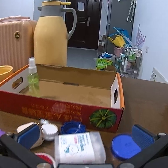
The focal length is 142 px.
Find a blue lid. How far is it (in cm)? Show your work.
Position in the image: (73, 128)
Opposite edges: (60, 128), (85, 126)
Apparent size = √((85 - 60)² + (128 - 126)²) = 25 px
True size ≈ 5.3 cm
Depth = focal length × true size / apparent size = 142 × 5.3 / 25 = 30.1 cm
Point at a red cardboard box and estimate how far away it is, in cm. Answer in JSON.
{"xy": [59, 109], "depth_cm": 30.2}
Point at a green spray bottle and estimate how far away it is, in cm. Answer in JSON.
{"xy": [33, 78], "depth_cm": 37.2}
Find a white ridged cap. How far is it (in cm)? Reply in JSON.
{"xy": [49, 131], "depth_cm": 27.9}
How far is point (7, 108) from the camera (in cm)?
33.3
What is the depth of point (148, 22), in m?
1.666
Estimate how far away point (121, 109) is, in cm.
28.3
